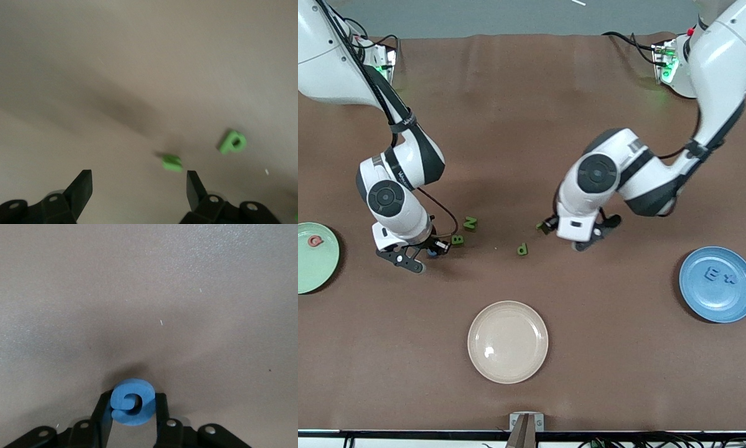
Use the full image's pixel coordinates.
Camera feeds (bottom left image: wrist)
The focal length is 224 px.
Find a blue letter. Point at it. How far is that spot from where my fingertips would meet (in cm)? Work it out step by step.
Where the fingertips would meet: at (133, 405), depth ≈ 16.4 cm
Blue letter: at (131, 402), depth ≈ 14.9 cm
Ahead = object depth - fingertip depth = 14.9 - 16.4 = -1.5 cm
Right of the fingertips ≈ 0.0 cm
Down from the fingertips ≈ -0.8 cm
Distance = √(ahead² + right² + down²) = √((-1.5)² + 0.0² + (-0.8)²) = 1.7 cm
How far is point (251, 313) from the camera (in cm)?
14.7
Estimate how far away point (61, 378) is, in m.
0.155
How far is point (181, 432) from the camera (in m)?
0.109
